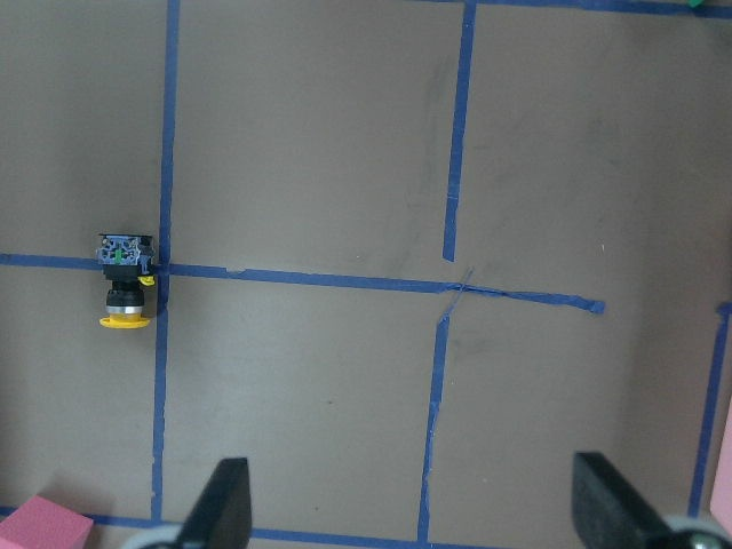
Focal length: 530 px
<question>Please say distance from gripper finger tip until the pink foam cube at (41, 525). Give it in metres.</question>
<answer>About 0.449 m from the pink foam cube at (41, 525).</answer>
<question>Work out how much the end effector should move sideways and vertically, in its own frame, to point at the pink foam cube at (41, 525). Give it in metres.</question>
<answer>To center the pink foam cube at (41, 525) on the tool axis, the gripper moves 0.298 m to the left and 0.189 m down.</answer>
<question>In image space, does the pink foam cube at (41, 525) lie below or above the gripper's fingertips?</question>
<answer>In the picture, the pink foam cube at (41, 525) is below the gripper's fingertips.</answer>
